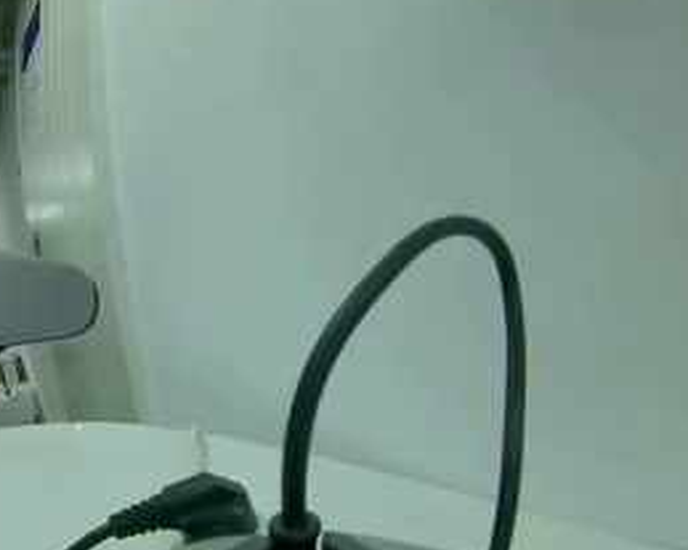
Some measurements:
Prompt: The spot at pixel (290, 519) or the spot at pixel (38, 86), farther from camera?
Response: spot at pixel (38, 86)

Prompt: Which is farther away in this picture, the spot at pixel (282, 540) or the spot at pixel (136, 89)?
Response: spot at pixel (136, 89)

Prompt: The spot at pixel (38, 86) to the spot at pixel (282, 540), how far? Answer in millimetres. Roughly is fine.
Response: 1033

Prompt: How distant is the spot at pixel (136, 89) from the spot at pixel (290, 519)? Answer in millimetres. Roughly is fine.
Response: 474

